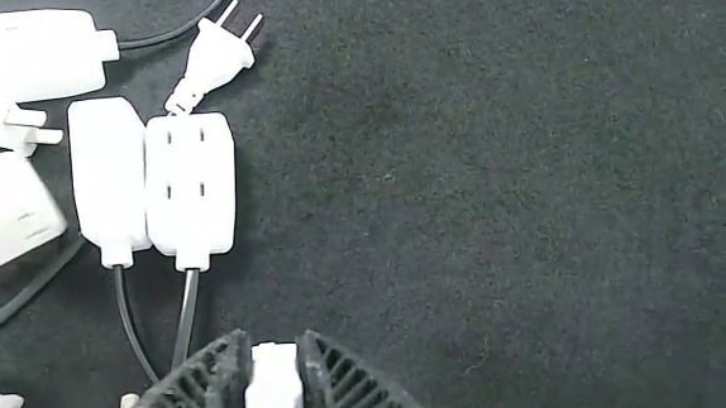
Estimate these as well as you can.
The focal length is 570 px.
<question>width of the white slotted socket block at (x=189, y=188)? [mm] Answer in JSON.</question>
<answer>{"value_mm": 31}</answer>
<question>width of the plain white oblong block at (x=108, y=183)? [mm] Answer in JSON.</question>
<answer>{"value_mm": 23}</answer>
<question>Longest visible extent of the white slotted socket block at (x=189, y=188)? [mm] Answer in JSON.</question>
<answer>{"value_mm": 56}</answer>
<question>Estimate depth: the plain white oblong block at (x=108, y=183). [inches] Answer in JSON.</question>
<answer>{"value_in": 7.6}</answer>
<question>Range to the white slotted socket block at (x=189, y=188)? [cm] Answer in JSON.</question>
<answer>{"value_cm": 20.1}</answer>
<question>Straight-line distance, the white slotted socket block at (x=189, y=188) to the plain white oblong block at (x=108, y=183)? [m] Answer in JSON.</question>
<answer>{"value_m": 0.027}</answer>
